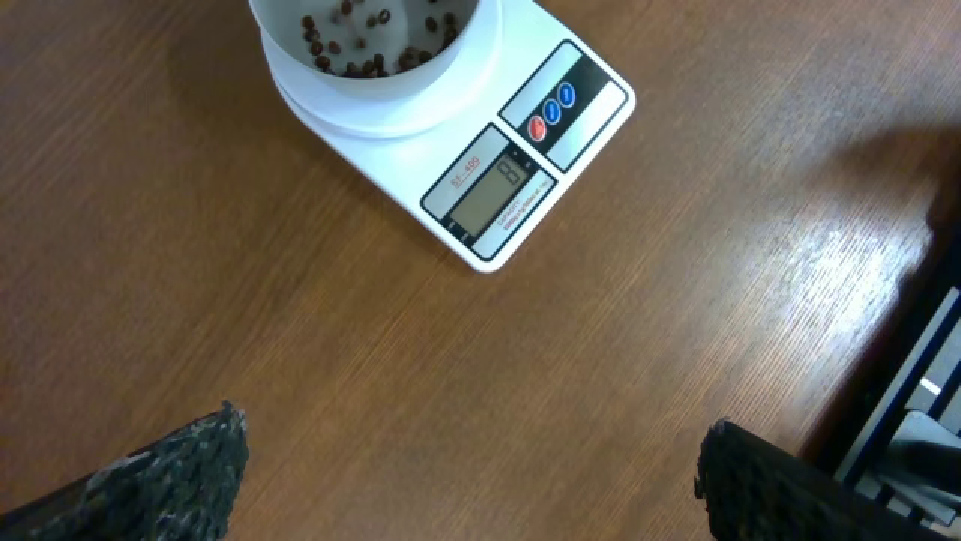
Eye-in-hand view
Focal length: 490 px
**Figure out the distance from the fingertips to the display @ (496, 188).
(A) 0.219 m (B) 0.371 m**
A

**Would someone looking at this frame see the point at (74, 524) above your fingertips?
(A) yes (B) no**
B

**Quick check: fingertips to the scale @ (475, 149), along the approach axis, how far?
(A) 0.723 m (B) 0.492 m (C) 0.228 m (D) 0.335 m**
C

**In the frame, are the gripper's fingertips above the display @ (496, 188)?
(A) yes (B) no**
B

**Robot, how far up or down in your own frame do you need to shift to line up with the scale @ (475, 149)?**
Up: 0.008 m

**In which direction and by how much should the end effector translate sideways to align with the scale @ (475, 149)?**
Left: 0.004 m

